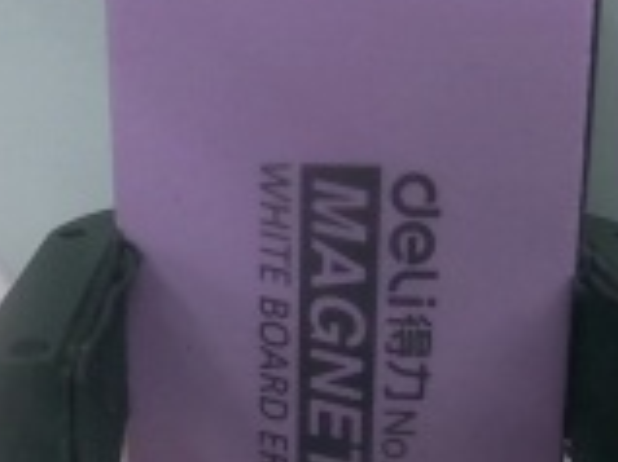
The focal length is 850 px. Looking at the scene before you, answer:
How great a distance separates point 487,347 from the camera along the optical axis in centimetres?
8.4

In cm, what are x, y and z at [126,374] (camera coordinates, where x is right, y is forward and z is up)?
(-1.9, 8.7, -1.5)

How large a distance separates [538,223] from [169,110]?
3.8 centimetres

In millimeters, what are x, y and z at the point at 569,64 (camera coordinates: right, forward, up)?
(25, 81, 16)

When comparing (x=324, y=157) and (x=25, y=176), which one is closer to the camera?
(x=324, y=157)

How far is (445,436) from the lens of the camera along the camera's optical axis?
0.281 ft

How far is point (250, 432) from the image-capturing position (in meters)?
0.087

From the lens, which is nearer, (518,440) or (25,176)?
(518,440)

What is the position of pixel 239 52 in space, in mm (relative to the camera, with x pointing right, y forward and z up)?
(-7, 84, 18)

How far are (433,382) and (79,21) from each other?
4.18 inches

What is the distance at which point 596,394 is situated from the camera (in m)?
0.083

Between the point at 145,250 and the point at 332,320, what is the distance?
0.068 ft

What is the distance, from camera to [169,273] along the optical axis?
87 millimetres

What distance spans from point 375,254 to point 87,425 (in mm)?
32

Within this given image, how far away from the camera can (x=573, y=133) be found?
82 mm

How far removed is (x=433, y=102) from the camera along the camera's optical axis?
3.24 inches

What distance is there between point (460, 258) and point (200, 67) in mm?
32

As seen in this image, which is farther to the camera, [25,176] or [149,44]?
[25,176]

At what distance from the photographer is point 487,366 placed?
84mm

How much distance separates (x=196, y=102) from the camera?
0.085 metres
